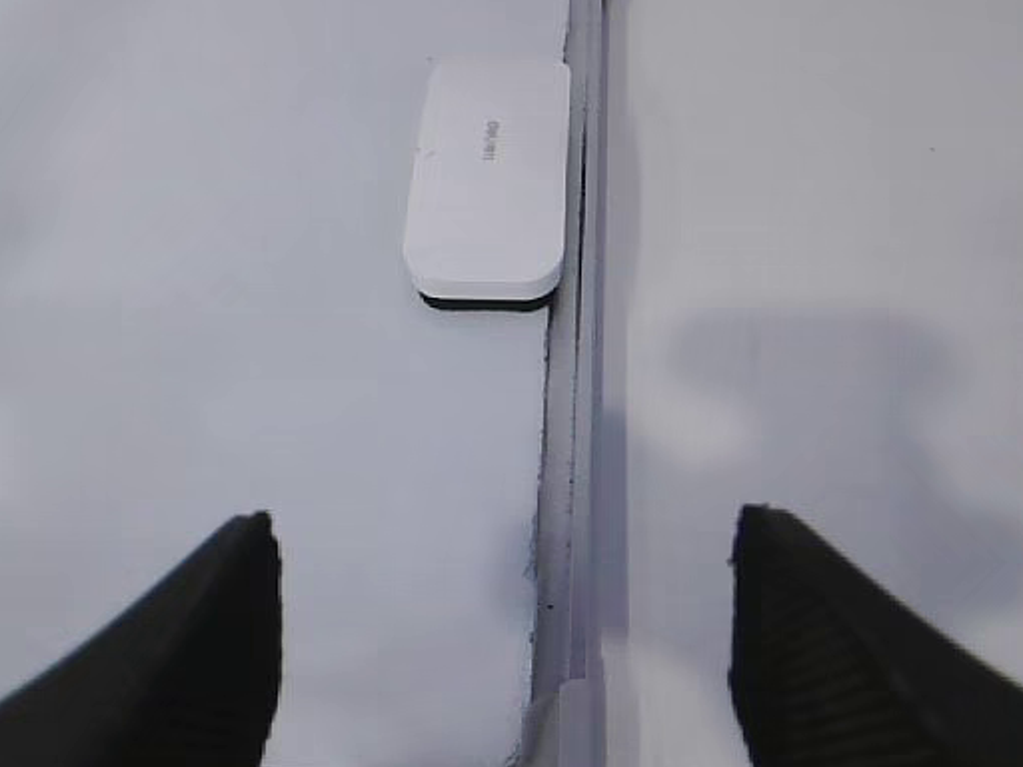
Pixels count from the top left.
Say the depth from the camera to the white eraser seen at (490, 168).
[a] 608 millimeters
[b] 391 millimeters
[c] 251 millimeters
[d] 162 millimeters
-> b
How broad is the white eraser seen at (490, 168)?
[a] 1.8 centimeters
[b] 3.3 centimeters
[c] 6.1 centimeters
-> c
